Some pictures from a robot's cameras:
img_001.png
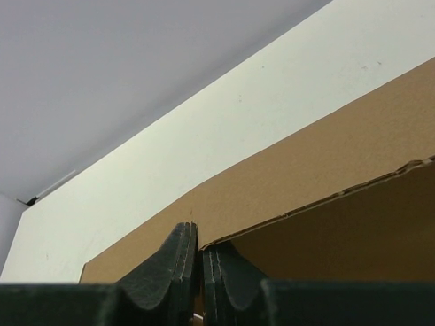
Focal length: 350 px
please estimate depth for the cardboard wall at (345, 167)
Around 121 millimeters
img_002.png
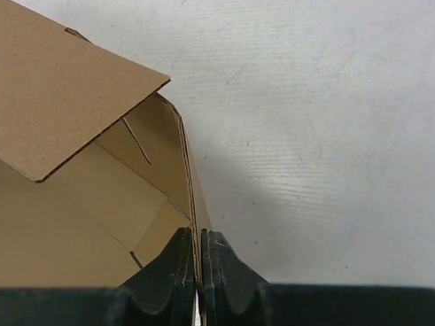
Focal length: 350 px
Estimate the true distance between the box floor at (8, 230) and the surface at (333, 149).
Around 282 millimeters
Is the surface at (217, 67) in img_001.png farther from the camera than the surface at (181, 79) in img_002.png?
Yes
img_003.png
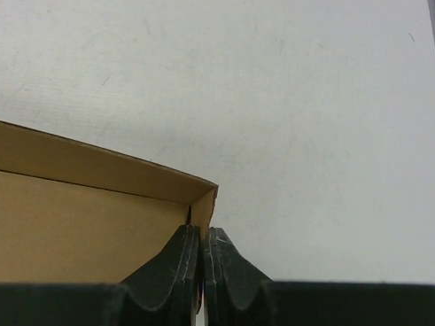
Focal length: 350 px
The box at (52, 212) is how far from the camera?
Around 171 millimeters
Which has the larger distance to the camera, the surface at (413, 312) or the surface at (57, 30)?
The surface at (57, 30)
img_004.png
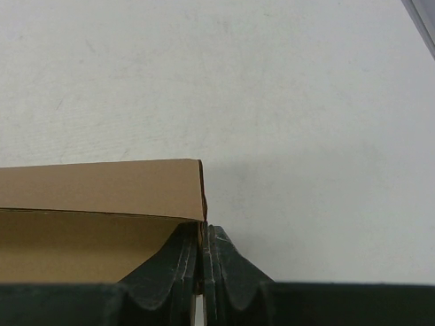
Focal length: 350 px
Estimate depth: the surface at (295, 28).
Around 437 millimeters
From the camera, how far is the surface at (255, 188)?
Around 351 millimeters
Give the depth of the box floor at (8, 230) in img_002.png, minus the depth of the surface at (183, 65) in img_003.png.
-107 millimeters
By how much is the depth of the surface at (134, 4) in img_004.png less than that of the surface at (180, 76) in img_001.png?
207 millimeters
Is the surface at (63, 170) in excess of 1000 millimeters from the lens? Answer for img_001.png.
No
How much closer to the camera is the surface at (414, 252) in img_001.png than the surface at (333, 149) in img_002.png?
78 millimeters
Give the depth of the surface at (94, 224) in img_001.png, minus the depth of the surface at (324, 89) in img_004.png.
205 millimeters
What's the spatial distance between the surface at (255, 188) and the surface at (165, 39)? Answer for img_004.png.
Around 212 millimeters
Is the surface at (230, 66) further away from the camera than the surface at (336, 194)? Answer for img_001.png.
Yes
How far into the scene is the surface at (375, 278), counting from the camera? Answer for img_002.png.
Around 248 millimeters
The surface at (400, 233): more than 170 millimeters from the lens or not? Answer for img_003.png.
Yes
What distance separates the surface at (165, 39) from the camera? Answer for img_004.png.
Around 421 millimeters
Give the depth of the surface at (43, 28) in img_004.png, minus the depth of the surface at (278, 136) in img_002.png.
130 millimeters
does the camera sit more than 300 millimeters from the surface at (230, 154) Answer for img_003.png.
Yes
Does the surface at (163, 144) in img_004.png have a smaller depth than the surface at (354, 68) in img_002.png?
No
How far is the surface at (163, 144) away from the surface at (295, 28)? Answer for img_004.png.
Around 223 millimeters
